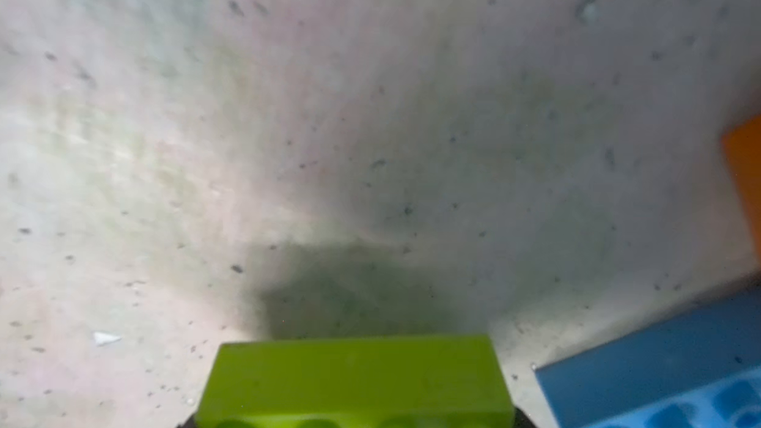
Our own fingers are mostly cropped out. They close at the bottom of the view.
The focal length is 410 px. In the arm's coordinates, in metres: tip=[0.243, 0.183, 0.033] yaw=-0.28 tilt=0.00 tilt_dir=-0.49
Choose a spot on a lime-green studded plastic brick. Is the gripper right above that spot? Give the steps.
Lime-green studded plastic brick: pixel (356, 377)
Going straight down, the gripper lands at: (347, 425)
Error right in the image ≈ 0.002 m
Error up in the image ≈ 0.018 m
Image right, in the arm's axes = (cos(yaw), sin(yaw)) = (cos(-0.28), sin(-0.28)) = (0.961, -0.276)
Image up, in the arm's axes = (-sin(yaw), cos(yaw)) = (0.276, 0.961)
Move = error right × image right + error up × image up = 0.002 × (0.961, -0.276) + 0.018 × (0.276, 0.961) = (0.007, 0.017) m
Target = tip + move = (0.243, 0.183) + (0.007, 0.017) = (0.250, 0.200) m
Length of the move = √(0.007² + 0.017²) = 0.018 m
Lined up (within 0.02 m)? 0.018 < 0.02, so yes
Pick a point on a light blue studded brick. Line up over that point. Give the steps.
Light blue studded brick: pixel (706, 383)
Going straight down, the gripper lands at: (347, 425)
Error right in the image ≈ 0.087 m
Error up in the image ≈ 0.004 m
Image right, in the arm's axes = (cos(yaw), sin(yaw)) = (cos(-0.28), sin(-0.28)) = (0.961, -0.276)
Image up, in the arm's axes = (-sin(yaw), cos(yaw)) = (0.276, 0.961)
Move = error right × image right + error up × image up = 0.087 × (0.961, -0.276) + 0.004 × (0.276, 0.961) = (0.085, -0.020) m
Target = tip + move = (0.243, 0.183) + (0.085, -0.020) = (0.328, 0.163) m
Length of the move = √(0.085² + (-0.020)²) = 0.087 m
Lined up before moving (within 0.02 m)? 0.087 ≥ 0.02, so no
